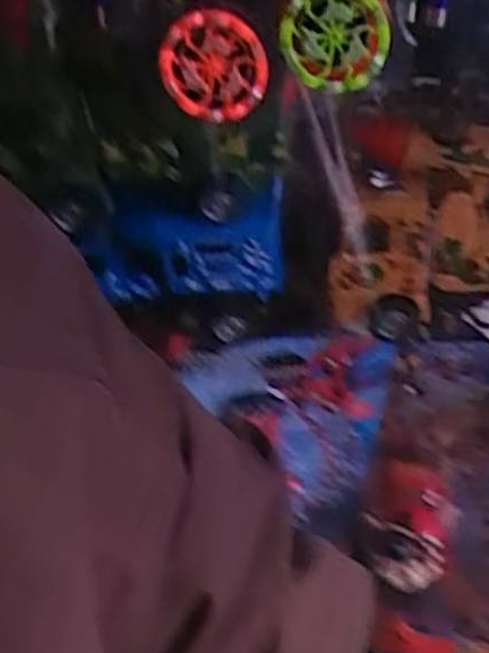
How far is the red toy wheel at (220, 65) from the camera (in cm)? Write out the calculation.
Edge pixels: (213, 6), (213, 123)
Physical size ~ 4.6 cm
Apparent size = 123 - 6 = 117 px
Focal length ~ 850 px
Depth = focal length * physical size / apparent size = 850 * 4.6 / 117 = 33.4 cm
